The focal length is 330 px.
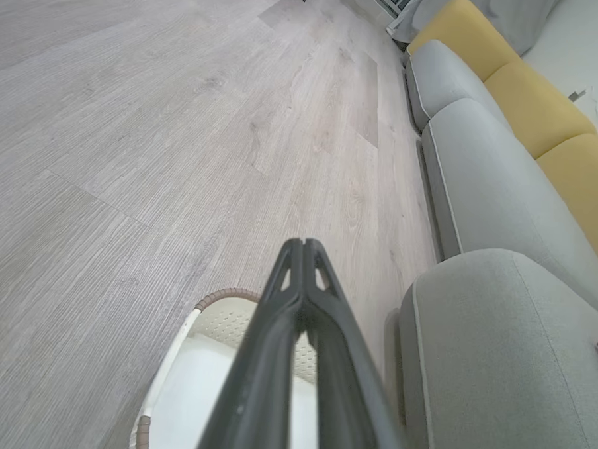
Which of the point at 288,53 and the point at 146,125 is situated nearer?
the point at 146,125

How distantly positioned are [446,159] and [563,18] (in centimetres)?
254.5

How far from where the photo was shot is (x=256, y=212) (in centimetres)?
75.0

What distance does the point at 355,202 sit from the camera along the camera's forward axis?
1027mm

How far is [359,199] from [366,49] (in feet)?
5.477

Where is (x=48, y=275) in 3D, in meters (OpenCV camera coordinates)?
(-0.347, 0.071, 0.456)

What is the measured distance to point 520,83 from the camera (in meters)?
2.123

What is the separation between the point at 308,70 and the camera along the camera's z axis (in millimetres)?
1391

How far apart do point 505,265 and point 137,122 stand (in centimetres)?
80.4

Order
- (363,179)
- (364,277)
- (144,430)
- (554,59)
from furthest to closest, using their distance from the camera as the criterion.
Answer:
(554,59)
(363,179)
(364,277)
(144,430)

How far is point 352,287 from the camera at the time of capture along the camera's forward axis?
0.801 metres

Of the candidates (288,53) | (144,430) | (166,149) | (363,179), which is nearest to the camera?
(144,430)

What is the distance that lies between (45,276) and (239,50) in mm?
973

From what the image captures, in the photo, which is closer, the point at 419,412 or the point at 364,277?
the point at 419,412

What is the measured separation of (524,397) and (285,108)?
98.2 centimetres

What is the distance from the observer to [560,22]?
255.6 cm

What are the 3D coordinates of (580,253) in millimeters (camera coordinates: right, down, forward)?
(863, 92, 944)

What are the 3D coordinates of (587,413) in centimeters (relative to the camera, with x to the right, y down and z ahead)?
(38.8, 25.6, 41.4)

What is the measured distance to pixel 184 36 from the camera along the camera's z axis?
971 millimetres

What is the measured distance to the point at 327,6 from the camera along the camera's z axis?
2.232 metres

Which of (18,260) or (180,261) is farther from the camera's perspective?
(180,261)

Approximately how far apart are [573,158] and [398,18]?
232.6 centimetres

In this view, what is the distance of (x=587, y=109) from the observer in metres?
1.920
